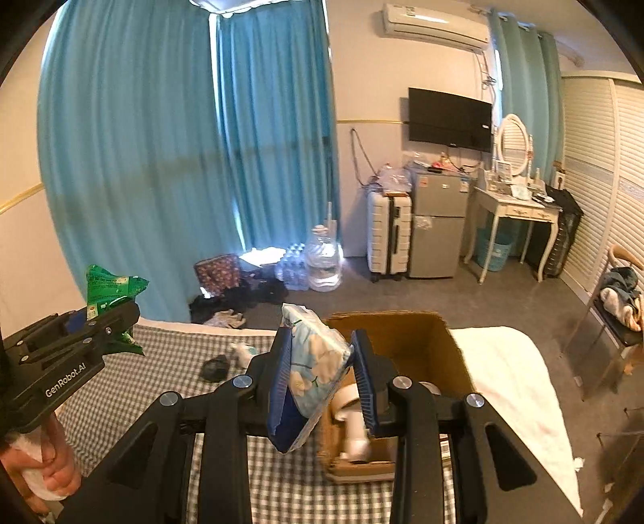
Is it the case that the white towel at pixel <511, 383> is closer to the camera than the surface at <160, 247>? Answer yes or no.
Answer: Yes
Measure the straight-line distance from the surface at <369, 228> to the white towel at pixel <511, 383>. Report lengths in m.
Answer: 1.49
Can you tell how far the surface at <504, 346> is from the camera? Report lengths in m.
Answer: 0.49
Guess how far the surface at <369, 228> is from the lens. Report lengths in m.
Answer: 1.78
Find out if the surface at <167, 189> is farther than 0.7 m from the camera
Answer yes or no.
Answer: Yes
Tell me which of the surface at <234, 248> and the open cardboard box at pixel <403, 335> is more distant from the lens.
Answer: surface at <234, 248>
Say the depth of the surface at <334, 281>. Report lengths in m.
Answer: 1.74
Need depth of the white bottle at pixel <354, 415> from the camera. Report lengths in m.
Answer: 0.38
